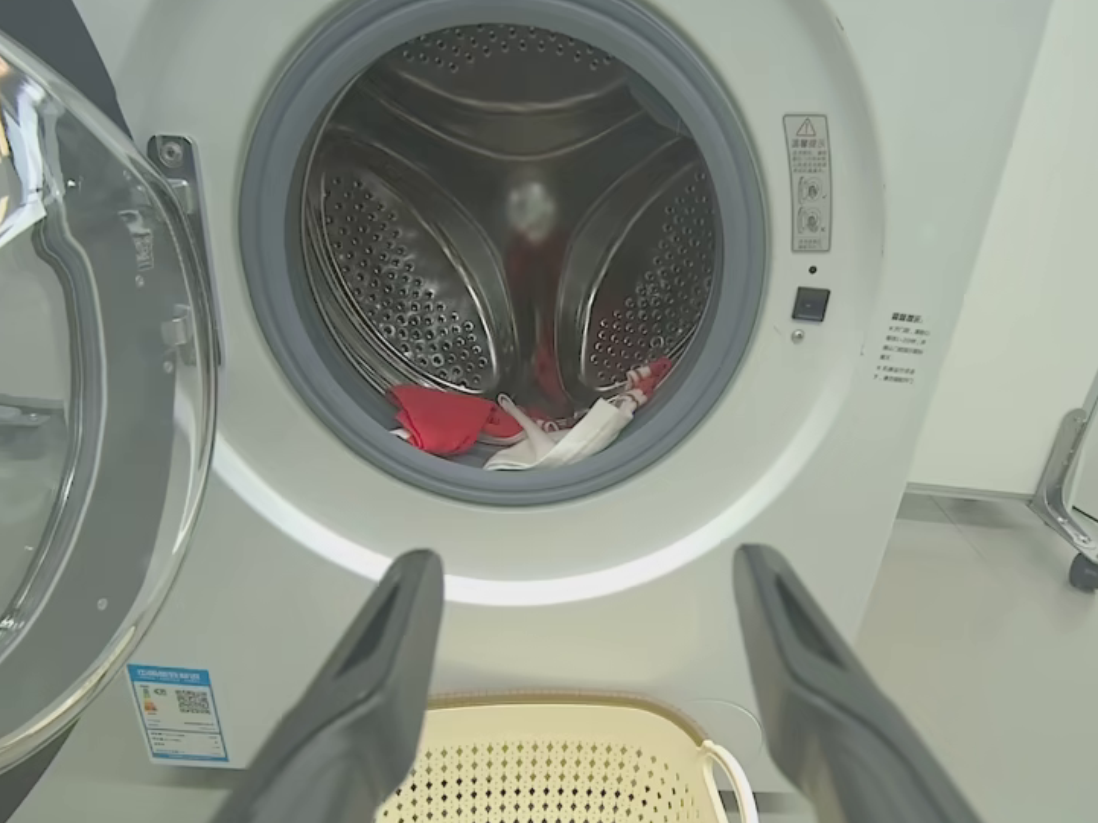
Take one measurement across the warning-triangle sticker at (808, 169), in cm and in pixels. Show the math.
Real size ≈ 7.9 cm
Endpoints: (805, 115), (814, 252)
Size in the image = √((814 - 805)² + (252 - 115)²) = 137 px
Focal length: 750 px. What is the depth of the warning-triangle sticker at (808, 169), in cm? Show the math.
Depth = focal length × real size / size in the image = 750 × 7.9 / 137 = 43.2 cm
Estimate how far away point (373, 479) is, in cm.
53.8
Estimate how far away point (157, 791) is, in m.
0.629
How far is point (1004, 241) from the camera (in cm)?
103.1
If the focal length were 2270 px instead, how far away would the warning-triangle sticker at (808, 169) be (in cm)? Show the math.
Depth = focal length × real size / size in the image = 2270 × 7.9 / 137 = 130.9 cm
